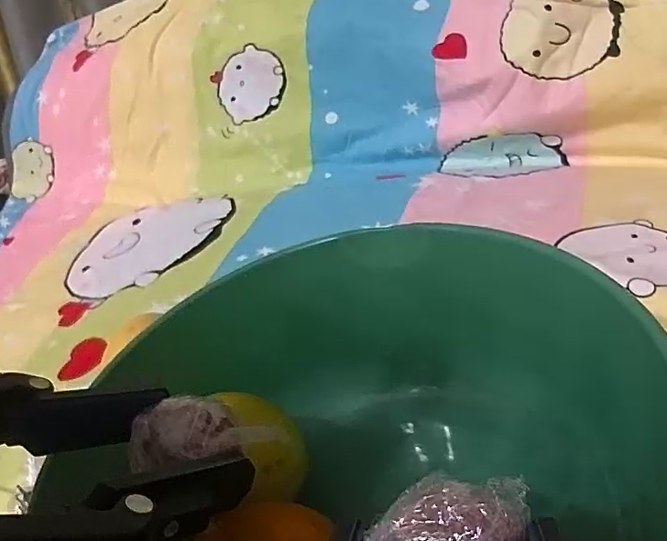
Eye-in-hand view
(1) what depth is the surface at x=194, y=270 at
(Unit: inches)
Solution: 16.1 in
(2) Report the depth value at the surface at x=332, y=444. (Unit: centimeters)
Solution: 23.0 cm
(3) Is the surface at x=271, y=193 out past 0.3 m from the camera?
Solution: Yep
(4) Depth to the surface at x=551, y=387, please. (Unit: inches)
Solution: 7.7 in
